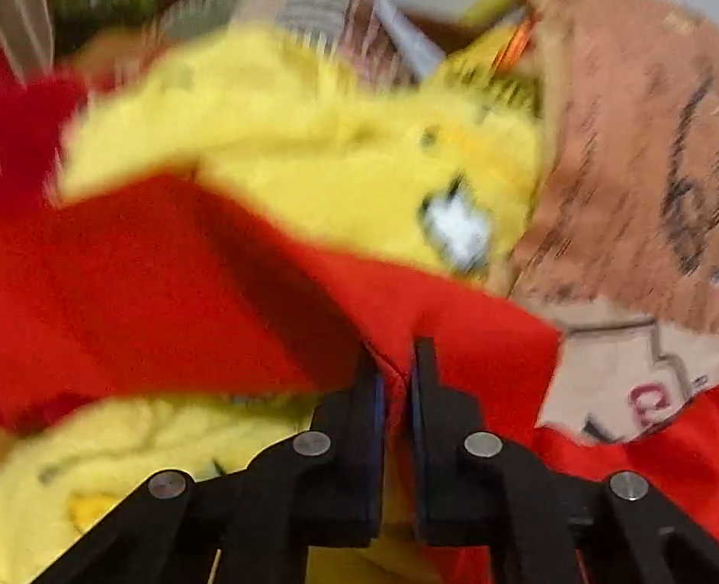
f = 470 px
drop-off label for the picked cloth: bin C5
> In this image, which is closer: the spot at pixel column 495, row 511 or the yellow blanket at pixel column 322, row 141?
The spot at pixel column 495, row 511.
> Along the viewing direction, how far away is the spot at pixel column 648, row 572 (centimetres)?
4.7cm.
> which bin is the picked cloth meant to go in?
it's meant to go in bin C5.
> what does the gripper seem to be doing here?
it seems to be picking up a piece of fabric from a pile.
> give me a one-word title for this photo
grasping
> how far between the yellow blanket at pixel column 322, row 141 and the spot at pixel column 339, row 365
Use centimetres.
13.3cm.
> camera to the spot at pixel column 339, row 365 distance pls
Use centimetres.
15.2cm.
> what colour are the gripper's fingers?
the gripper's fingers are black.
